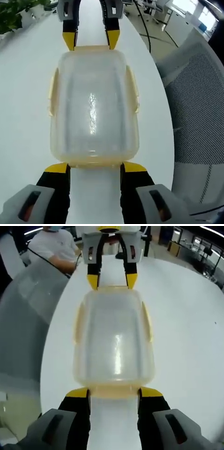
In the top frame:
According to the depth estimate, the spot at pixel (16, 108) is 6.7 inches from the camera.
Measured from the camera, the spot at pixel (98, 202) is 5.7 inches away.
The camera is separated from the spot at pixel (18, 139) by 6.0 inches.
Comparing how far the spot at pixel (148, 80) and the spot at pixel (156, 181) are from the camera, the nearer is the spot at pixel (156, 181).
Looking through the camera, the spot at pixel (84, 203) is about 5.6 inches away.
